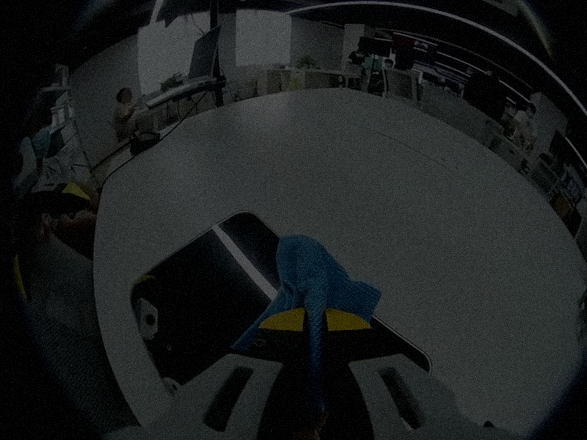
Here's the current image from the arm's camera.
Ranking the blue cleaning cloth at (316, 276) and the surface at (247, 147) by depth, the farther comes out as the surface at (247, 147).
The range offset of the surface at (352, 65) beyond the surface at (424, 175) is 2.70 meters.
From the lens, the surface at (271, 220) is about 0.19 meters away.
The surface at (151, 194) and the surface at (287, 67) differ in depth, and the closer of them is the surface at (151, 194).
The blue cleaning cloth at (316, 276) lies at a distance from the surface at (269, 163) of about 0.20 meters.
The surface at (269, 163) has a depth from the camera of 0.27 meters.
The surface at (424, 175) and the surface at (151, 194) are 0.43 meters apart.
